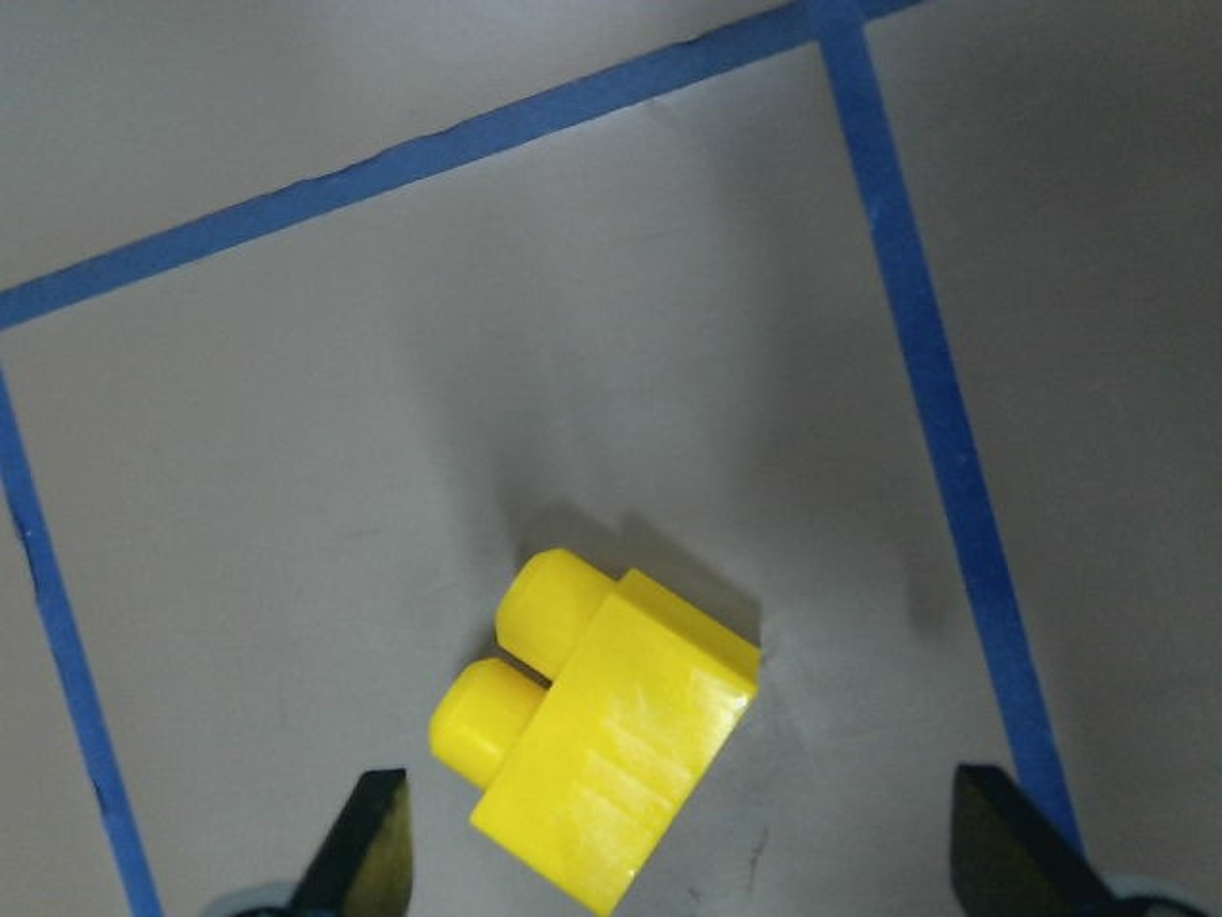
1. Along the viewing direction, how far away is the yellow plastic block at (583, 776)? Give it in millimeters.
I'd estimate 183 mm.
